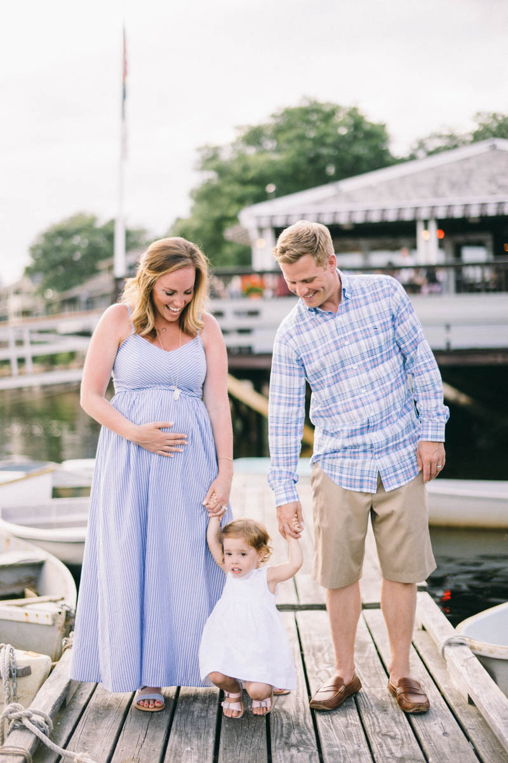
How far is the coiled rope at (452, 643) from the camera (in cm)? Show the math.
Edges: (439, 651), (467, 638)
Actual span: about 13.0 cm
Apparent span = sqrt((467 - 439)^2 + (651 - 638)^2) = 31 px
Focal length: about 760 px
Depth = focal length * actual span / apparent span = 760 * 13.0 / 31 = 318.7 cm
